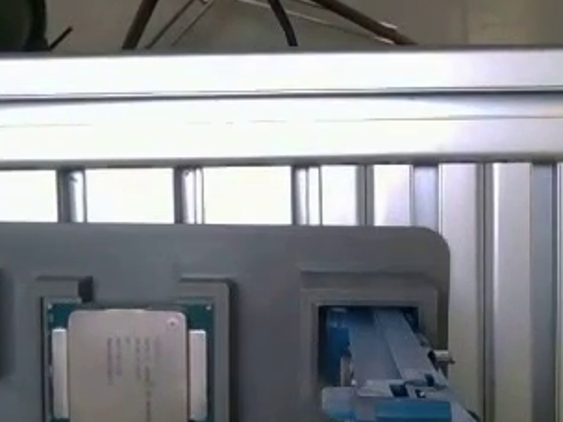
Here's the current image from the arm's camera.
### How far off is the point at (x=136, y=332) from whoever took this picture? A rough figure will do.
23 cm

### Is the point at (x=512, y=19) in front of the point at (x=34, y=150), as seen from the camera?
no

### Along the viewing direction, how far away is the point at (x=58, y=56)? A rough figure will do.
25 cm

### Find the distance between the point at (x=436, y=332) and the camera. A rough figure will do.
22 cm

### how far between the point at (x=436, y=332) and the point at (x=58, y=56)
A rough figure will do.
15 cm

